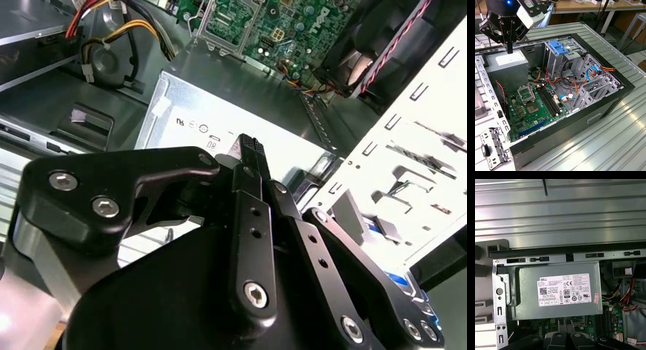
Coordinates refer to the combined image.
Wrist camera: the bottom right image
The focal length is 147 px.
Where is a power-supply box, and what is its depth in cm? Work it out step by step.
Position in the image: (558, 290)
Edges: (520, 293), (600, 288)
Size in the image = sqrt((600 - 520)^2 + (293 - 288)^2) = 80 px
Actual size ≈ 11.8 cm
Distance from the camera = focal length * actual size / size in the image = 147 * 11.8 / 80 = 21.7 cm
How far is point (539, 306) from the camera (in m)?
0.214
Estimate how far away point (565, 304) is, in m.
0.214
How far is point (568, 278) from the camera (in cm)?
21.6
